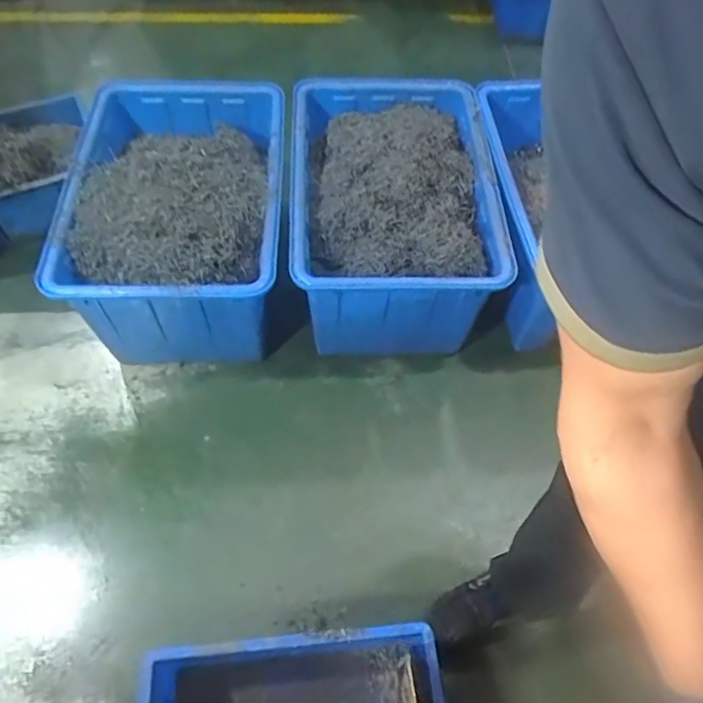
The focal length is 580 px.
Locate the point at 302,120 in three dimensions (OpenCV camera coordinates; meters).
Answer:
(-0.119, -0.557, 1.392)

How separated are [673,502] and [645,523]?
0.022 meters

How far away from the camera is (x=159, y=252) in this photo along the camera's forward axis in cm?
112.4

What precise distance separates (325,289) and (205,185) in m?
0.340

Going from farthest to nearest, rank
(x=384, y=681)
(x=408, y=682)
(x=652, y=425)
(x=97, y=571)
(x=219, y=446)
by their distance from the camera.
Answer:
(x=219, y=446)
(x=97, y=571)
(x=384, y=681)
(x=408, y=682)
(x=652, y=425)

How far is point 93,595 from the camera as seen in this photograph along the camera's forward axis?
3.773 feet

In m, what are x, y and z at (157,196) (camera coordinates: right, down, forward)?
(-0.389, -0.310, 1.159)

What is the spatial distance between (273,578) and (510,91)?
1292mm

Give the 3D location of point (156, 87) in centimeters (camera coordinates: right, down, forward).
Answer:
(-46.2, -62.6, 136.8)

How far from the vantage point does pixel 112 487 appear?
4.082 ft

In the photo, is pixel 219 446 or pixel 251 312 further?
pixel 219 446

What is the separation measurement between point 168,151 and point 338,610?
102.2cm

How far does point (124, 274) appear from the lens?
1138 mm

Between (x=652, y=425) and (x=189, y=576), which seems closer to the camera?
(x=652, y=425)

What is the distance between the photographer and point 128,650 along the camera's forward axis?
1.084 m

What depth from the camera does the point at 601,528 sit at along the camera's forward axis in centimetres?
38.3

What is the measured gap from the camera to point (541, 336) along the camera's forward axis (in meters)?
1.324

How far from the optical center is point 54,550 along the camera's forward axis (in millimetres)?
1190

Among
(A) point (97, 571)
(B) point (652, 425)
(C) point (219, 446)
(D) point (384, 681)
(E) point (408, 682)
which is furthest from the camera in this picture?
(C) point (219, 446)

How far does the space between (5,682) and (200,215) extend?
0.950 meters

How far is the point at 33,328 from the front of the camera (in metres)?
1.447

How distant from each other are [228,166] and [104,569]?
2.934 feet

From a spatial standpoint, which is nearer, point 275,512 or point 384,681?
point 384,681
